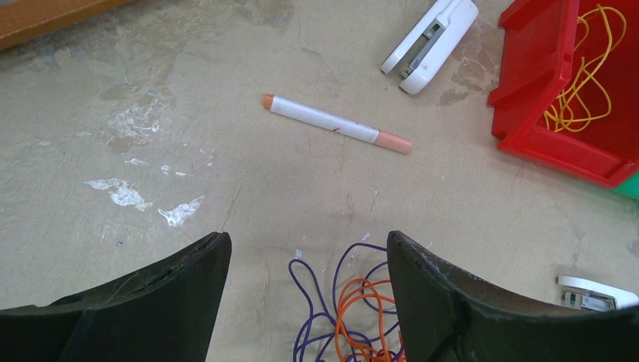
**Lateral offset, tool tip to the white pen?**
right 1.7 centimeters

